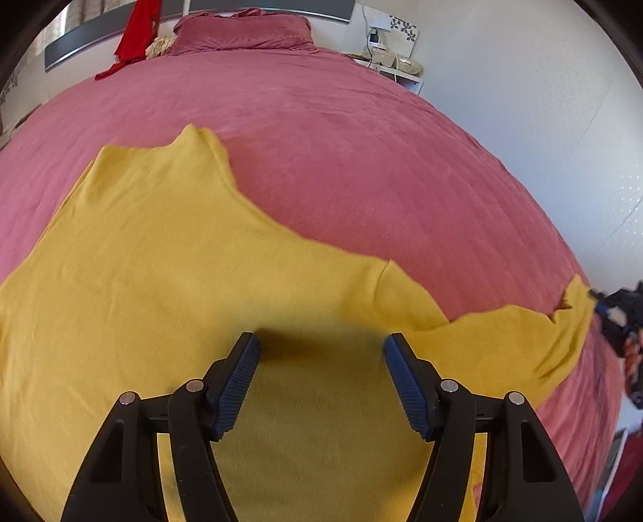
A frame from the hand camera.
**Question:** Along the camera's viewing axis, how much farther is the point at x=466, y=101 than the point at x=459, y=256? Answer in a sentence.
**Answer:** From the viewpoint, the point at x=466, y=101 is farther than the point at x=459, y=256 by approximately 0.834 m.

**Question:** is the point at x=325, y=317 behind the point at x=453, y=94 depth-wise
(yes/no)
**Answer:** No.

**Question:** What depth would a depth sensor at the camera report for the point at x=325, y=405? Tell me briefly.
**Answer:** The point at x=325, y=405 sits 0.109 m from the camera.

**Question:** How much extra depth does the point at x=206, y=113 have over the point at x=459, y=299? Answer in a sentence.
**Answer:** In this image, the point at x=206, y=113 is behind the point at x=459, y=299 by roughly 0.088 m.

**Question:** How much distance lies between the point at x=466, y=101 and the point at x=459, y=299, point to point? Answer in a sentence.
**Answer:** Measured in 3D, the distance from the point at x=466, y=101 to the point at x=459, y=299 is 1.537 m.

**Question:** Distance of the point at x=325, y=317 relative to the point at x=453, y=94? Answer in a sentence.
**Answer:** The vector from the point at x=453, y=94 to the point at x=325, y=317 has a length of 1.715 m.

